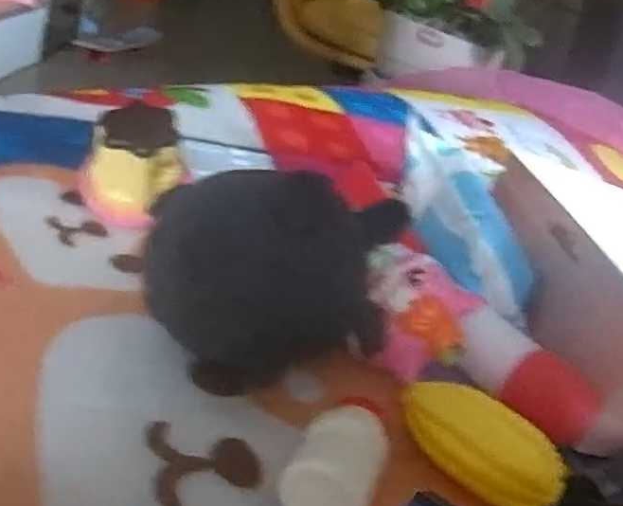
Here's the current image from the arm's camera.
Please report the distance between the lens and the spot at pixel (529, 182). 377 mm
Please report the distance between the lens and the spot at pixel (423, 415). 231 mm
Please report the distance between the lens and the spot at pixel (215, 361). 231 mm
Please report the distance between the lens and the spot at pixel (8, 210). 305 mm
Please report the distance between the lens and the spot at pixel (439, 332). 261 mm
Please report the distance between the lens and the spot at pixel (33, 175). 342 mm
